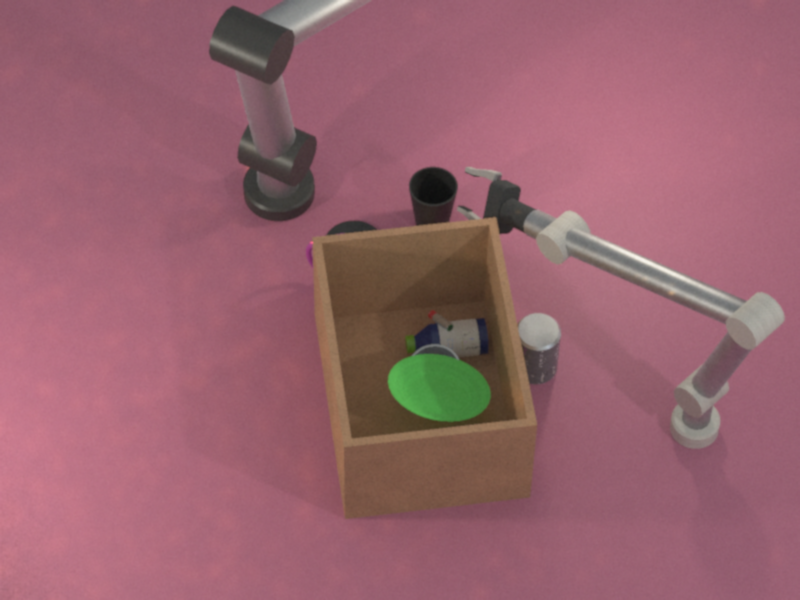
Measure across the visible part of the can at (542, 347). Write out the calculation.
Actual size: about 6.0 cm
Edge pixels: (523, 351), (559, 344)
Size in pixels = sqrt((559 - 523)^2 + (351 - 344)^2) = 37 px
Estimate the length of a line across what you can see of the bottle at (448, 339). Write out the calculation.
Actual size: about 13.3 cm
Edge pixels: (406, 344), (487, 335)
Size in pixels = sqrt((487 - 406)^2 + (344 - 335)^2) = 81 px
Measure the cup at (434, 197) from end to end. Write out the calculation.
Actual size: about 9.7 cm
Edge pixels: (431, 167), (437, 223)
Size in pixels = sqrt((437 - 431)^2 + (223 - 167)^2) = 56 px
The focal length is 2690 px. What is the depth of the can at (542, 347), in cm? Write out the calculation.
Depth = focal length * actual size / size in pixels = 2690 * 6.0 / 37 = 436.2 cm
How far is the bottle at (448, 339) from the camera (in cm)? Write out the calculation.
Depth = focal length * actual size / size in pixels = 2690 * 13.3 / 81 = 441.7 cm
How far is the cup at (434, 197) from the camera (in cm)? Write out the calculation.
Depth = focal length * actual size / size in pixels = 2690 * 9.7 / 56 = 465.9 cm
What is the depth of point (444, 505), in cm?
430.3
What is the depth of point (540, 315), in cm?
438.8
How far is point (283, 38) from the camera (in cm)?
421.6
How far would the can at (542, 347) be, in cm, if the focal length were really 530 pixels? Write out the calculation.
Depth = focal length * actual size / size in pixels = 530 * 6.0 / 37 = 85.9 cm
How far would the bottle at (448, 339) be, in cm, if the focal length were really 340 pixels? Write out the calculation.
Depth = focal length * actual size / size in pixels = 340 * 13.3 / 81 = 55.8 cm
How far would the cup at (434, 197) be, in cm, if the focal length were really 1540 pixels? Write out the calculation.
Depth = focal length * actual size / size in pixels = 1540 * 9.7 / 56 = 266.7 cm
